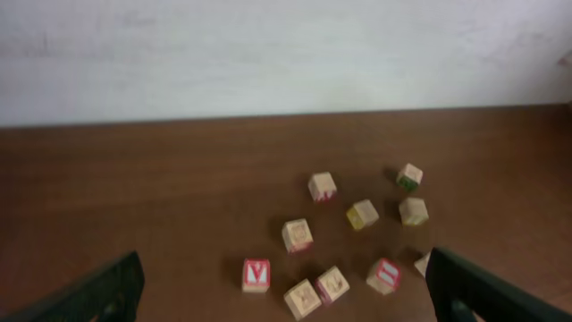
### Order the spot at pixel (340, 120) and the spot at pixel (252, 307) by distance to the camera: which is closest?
The spot at pixel (252, 307).

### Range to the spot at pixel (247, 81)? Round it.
49 centimeters.

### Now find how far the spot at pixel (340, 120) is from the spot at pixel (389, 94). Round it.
12 centimeters.

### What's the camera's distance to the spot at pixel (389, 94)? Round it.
61 centimeters.

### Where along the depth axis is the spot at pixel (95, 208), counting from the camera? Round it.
38 centimeters.

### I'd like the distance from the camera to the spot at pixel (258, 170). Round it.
48 centimeters.

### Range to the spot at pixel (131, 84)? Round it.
43 centimeters.

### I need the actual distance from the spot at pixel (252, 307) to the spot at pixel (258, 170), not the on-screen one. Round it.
21 centimeters.

